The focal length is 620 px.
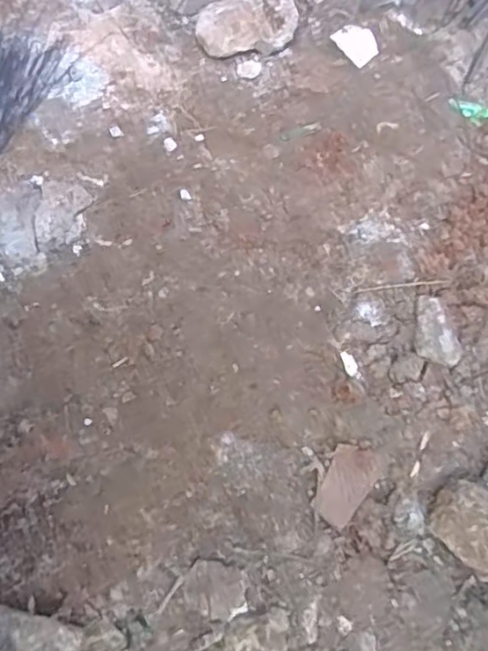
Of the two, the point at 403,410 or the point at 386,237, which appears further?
the point at 386,237

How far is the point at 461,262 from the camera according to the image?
0.752 m

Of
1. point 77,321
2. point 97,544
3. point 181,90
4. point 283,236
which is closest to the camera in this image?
point 97,544

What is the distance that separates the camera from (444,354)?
686 millimetres

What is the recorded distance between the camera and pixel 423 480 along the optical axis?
65.1cm

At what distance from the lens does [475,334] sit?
707mm

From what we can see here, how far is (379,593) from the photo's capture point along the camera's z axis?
595 millimetres

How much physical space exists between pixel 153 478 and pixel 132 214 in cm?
29.5

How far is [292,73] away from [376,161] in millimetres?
182

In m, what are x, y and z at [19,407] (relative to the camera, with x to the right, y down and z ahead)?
(-0.225, 0.081, 0.626)

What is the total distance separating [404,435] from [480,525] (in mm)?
112

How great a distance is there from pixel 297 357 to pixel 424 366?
138mm

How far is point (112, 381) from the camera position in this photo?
64.7cm

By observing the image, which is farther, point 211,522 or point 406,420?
point 406,420

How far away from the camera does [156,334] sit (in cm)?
66.9

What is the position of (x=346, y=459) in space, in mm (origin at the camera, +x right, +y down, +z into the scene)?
(102, 131, 643)

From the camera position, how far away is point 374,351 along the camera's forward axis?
699mm

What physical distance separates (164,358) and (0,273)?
0.205m

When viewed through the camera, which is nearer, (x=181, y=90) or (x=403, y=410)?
(x=403, y=410)

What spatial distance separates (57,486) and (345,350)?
0.329 metres

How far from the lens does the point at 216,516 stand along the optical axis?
607 mm

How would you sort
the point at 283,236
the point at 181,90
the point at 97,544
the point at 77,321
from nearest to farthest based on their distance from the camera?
the point at 97,544 < the point at 77,321 < the point at 283,236 < the point at 181,90

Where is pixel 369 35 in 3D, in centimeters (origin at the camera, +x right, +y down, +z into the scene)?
(18.8, -43.1, 87.9)
